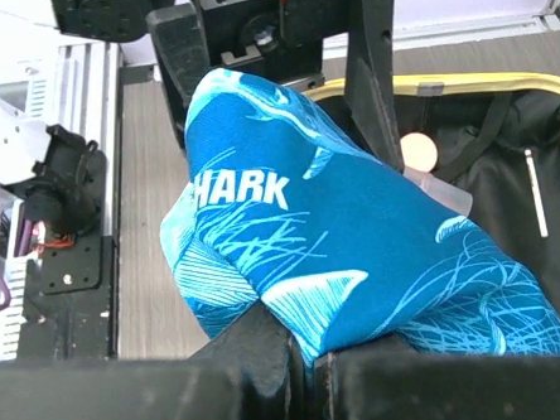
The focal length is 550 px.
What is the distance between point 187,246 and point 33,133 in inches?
20.88

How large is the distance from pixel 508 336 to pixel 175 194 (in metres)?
0.650

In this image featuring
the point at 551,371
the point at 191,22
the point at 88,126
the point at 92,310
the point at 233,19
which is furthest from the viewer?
the point at 88,126

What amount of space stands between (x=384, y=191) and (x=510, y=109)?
63.2 centimetres

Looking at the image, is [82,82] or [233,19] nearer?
[233,19]

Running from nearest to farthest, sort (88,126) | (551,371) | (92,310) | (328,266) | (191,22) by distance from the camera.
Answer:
1. (551,371)
2. (328,266)
3. (191,22)
4. (92,310)
5. (88,126)

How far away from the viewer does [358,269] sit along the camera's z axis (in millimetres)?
96

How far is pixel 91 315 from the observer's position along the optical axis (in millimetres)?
652

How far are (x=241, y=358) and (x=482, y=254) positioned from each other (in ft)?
0.191

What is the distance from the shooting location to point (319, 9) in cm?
30.4

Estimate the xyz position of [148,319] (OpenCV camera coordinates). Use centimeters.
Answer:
(-15.1, 12.7, 64.8)

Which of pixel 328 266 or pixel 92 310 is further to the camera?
pixel 92 310

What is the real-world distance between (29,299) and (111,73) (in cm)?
35.7

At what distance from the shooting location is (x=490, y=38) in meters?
0.824

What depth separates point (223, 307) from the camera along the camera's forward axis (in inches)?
4.24

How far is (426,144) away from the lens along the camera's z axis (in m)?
0.691

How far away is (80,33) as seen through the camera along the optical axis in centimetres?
38.9

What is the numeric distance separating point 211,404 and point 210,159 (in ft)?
0.253

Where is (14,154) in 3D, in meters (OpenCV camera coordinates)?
(-0.259, -0.055, 0.557)

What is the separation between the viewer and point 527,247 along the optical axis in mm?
633

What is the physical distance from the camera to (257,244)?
0.319 feet

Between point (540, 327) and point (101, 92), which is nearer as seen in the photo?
point (540, 327)

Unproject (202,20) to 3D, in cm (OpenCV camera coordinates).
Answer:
(-3.9, -9.7, 28.3)
